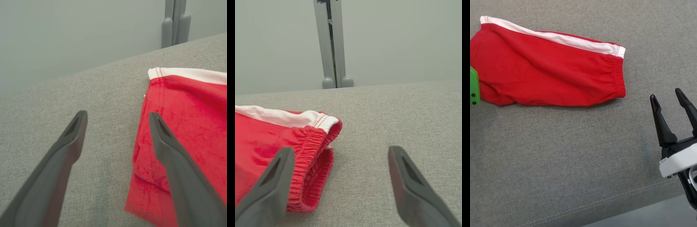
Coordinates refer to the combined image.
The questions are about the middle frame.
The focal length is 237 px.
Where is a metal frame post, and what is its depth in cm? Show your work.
Location: (328, 25)
Edges: (316, 26), (342, 23)
Apparent size = √((342 − 316)² + (26 − 23)²) = 26 px
Physical size ≈ 7.8 cm
Distance = focal length × physical size ÷ apparent size = 237 × 7.8 ÷ 26 = 71.1 cm
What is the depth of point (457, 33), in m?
0.70
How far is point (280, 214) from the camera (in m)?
0.09
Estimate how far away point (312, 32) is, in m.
0.73
